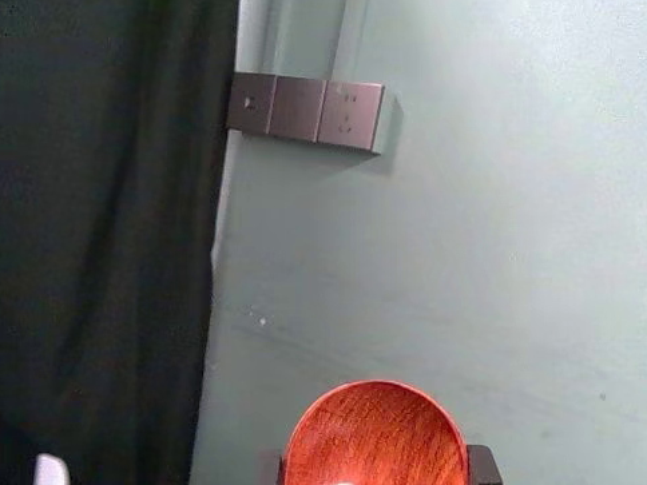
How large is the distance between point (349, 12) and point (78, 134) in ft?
1.378

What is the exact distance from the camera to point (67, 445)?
85.8 centimetres

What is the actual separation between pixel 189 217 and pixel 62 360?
300 millimetres

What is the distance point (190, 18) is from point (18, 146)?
306mm

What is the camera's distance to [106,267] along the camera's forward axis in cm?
83.0

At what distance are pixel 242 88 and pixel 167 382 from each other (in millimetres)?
504

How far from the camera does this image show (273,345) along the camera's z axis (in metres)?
0.852

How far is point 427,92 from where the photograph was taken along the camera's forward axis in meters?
0.705

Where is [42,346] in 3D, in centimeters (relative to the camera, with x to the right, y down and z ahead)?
(-42.9, 16.0, 80.0)

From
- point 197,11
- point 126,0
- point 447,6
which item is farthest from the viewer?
point 197,11

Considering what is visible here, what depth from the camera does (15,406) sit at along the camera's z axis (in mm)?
795

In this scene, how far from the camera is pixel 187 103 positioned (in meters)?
0.831

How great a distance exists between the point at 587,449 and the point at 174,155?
709 mm

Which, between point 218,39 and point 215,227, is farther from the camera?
point 215,227

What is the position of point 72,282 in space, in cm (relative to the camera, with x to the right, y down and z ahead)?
(-38.1, 6.2, 80.5)

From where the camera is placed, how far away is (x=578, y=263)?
23.90 inches

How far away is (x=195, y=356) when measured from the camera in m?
0.897

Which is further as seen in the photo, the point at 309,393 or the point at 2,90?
the point at 309,393

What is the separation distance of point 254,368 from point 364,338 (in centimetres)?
21.9

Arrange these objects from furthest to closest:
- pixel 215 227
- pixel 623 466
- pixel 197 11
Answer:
1. pixel 215 227
2. pixel 197 11
3. pixel 623 466

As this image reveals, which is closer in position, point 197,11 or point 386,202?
point 386,202

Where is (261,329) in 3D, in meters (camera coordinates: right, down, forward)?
(-0.102, 0.144, 0.865)

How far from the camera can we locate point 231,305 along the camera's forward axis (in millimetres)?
900
